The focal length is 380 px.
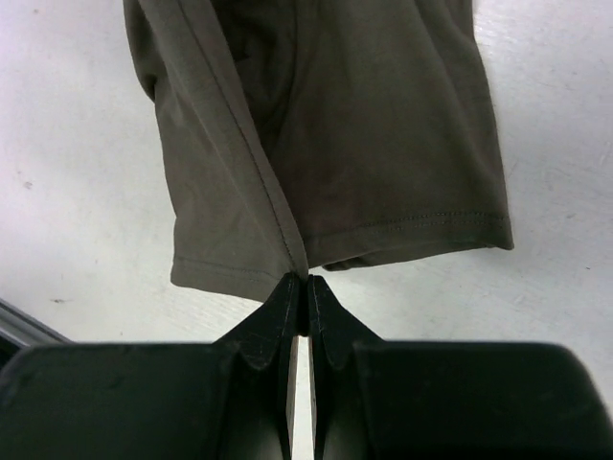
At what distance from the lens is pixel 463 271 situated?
0.207 metres

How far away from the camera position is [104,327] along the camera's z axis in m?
0.327

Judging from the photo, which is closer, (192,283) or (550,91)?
(550,91)

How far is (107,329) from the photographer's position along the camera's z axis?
0.328 meters

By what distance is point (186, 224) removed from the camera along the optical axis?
0.226 m

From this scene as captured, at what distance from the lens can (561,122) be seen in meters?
0.169

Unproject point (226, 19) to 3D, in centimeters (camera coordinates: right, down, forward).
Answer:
(-3.9, -11.2, 19.2)

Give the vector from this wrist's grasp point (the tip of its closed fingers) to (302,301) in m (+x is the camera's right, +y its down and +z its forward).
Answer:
(0.003, 0.004, -0.015)

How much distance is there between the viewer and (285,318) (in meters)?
0.097

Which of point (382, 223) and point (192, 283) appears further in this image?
point (192, 283)

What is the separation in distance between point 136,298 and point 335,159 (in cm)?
20.4

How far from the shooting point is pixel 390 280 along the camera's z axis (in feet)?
0.731

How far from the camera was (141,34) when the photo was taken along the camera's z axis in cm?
20.9

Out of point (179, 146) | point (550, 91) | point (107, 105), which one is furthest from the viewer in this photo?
point (107, 105)

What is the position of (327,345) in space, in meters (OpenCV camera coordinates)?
(0.005, 0.022, 0.078)

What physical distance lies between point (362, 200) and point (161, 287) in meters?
0.176

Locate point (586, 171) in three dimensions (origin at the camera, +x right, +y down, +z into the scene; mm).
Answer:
(133, -31, 172)

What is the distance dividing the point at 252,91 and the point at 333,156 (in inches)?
2.19

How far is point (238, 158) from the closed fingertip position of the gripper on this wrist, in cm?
5.3

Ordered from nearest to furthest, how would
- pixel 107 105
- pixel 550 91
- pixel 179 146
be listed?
pixel 550 91
pixel 179 146
pixel 107 105

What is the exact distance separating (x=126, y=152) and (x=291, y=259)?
0.173 meters

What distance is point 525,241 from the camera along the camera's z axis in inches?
7.52

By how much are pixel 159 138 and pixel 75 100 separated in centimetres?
7.1

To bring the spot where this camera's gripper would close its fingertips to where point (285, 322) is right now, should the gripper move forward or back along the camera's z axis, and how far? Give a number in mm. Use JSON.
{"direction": "back", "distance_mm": 56}

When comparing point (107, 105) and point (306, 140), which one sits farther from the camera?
point (107, 105)

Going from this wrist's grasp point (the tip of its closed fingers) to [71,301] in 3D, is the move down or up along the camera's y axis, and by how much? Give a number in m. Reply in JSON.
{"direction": "down", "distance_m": 0.038}

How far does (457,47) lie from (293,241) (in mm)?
120
